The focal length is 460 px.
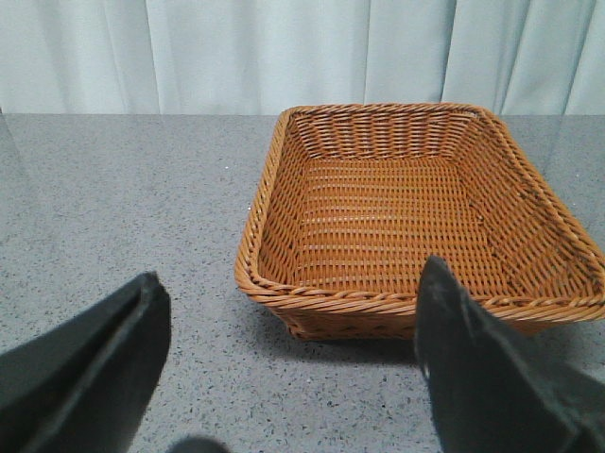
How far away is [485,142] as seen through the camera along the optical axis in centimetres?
49.3

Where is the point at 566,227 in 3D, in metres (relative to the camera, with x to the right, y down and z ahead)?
(0.189, 0.016, 0.335)

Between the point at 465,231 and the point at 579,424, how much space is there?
1.263 feet

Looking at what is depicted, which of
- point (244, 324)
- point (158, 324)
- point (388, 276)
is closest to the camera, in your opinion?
point (158, 324)

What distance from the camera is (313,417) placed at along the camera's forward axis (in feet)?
0.928

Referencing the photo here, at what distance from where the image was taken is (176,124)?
2.270 feet

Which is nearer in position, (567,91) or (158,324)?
(158,324)

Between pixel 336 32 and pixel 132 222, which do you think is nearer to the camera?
pixel 132 222

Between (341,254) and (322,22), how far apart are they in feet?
1.254

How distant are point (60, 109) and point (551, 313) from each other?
0.724 m

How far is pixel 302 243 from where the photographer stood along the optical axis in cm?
41.6

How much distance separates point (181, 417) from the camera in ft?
0.934

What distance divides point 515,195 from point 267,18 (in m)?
0.421

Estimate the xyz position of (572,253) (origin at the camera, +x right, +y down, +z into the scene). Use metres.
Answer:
(0.186, 0.033, 0.323)

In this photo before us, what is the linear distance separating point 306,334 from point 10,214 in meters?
0.355

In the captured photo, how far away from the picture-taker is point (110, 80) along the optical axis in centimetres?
69.7

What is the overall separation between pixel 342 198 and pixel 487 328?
0.400 meters

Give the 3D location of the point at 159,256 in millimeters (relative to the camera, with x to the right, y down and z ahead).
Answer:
(-130, 46, 420)

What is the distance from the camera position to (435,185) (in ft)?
1.634

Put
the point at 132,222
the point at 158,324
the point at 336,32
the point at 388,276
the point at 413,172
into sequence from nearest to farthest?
the point at 158,324 < the point at 388,276 < the point at 132,222 < the point at 413,172 < the point at 336,32

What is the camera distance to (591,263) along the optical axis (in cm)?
30.1

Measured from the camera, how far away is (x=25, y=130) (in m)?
0.679

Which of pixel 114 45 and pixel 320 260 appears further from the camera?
pixel 114 45
